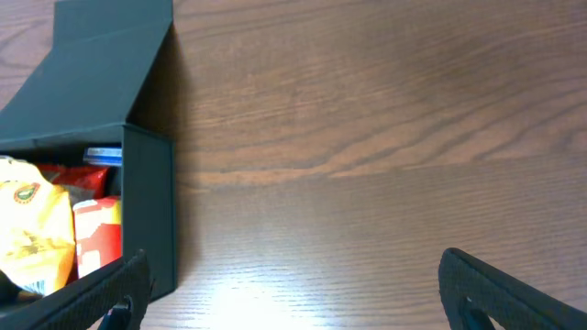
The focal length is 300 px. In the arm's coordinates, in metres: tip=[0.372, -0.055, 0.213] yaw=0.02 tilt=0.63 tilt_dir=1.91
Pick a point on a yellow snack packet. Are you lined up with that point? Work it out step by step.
Yellow snack packet: pixel (38, 243)
Spot straight below the gripper: (339, 231)
Gap right in the image ≈ -0.314 m
Gap up in the image ≈ -0.015 m
Image right, in the arm's axes = (cos(yaw), sin(yaw)) = (cos(0.02), sin(0.02)) = (1.000, 0.020)
Image up, in the arm's axes = (-sin(yaw), cos(yaw)) = (-0.020, 1.000)
Move = gap right * image right + gap up * image up = -0.314 * (1.000, 0.020) + (-0.015) * (-0.020, 1.000) = (-0.314, -0.021) m
Goal = tip + move = (0.372, -0.055) + (-0.314, -0.021) = (0.058, -0.076) m
Distance to move = sqrt((-0.314)^2 + (-0.021)^2) = 0.315 m
Lined up (within 0.02 m)? 0.315 >= 0.02, so no
